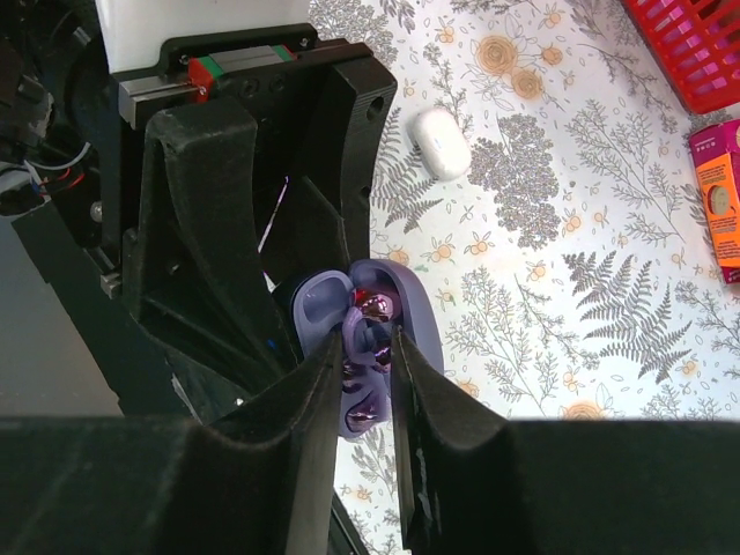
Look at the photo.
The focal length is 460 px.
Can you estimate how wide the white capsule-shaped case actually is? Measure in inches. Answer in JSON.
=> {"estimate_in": 1.6}
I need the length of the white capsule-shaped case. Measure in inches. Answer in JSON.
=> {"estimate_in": 2.6}
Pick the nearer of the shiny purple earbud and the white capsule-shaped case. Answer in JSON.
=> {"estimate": "shiny purple earbud"}
